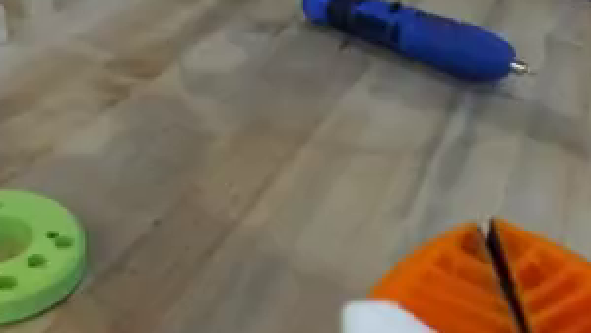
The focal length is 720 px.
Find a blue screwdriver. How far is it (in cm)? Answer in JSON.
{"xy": [408, 30], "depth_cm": 64.8}
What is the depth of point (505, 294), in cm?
14.7
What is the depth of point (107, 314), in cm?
36.4
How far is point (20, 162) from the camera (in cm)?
45.2
